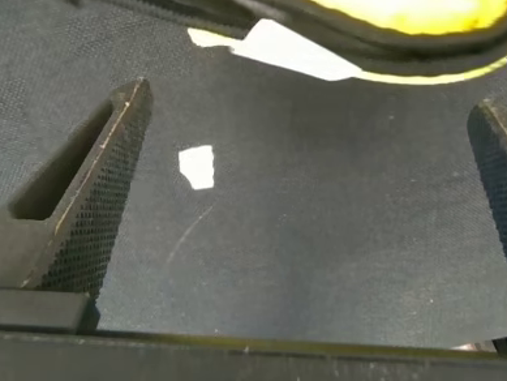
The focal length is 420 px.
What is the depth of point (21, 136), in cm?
20.7
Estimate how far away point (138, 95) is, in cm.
11.6
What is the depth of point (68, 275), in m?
0.076
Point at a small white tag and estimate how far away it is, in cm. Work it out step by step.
Location: (271, 46)
Edge pixels: (248, 35), (360, 69)
Span in the image = sqrt((360 - 248)^2 + (69 - 35)^2) = 117 px
Physical span: about 5.6 cm
Distance = focal length * physical span / span in the image = 420 * 5.6 / 117 = 20.1 cm
